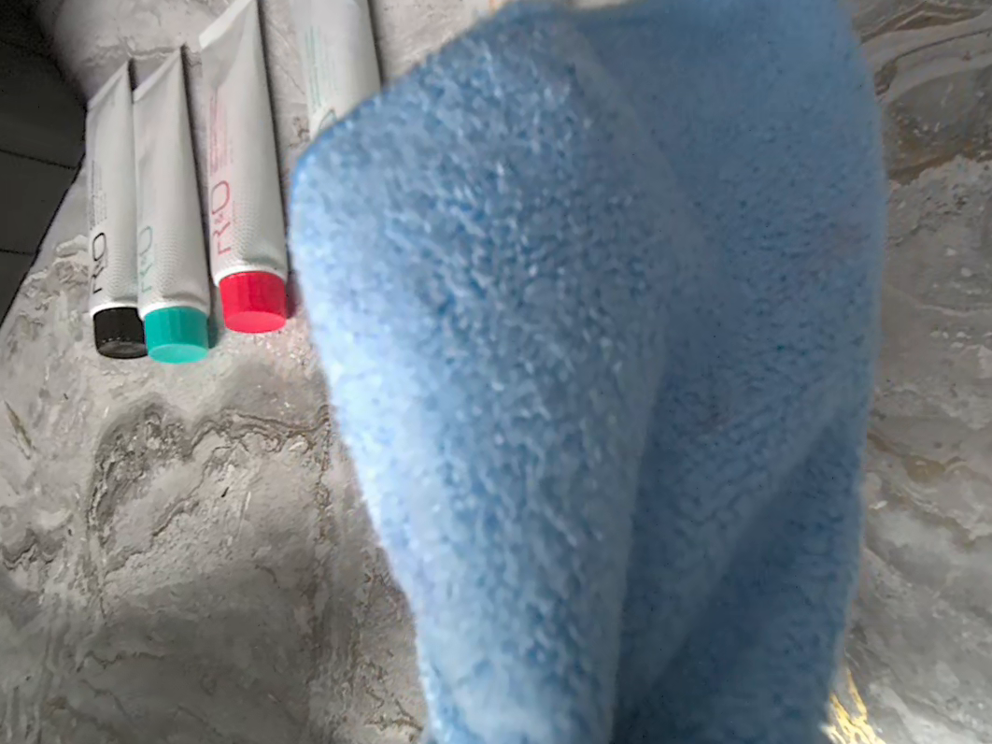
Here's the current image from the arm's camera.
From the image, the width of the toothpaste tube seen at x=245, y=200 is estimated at 4 centimetres.
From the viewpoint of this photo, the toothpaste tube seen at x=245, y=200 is 30 centimetres away.
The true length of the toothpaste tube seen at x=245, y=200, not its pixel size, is 17 centimetres.
